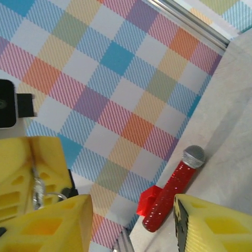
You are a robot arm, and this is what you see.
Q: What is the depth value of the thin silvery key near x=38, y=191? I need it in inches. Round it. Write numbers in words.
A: Four inches.
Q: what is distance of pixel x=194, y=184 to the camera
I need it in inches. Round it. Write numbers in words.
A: Eighteen inches.
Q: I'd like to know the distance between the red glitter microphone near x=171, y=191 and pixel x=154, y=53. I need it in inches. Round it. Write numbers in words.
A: Eighteen inches.
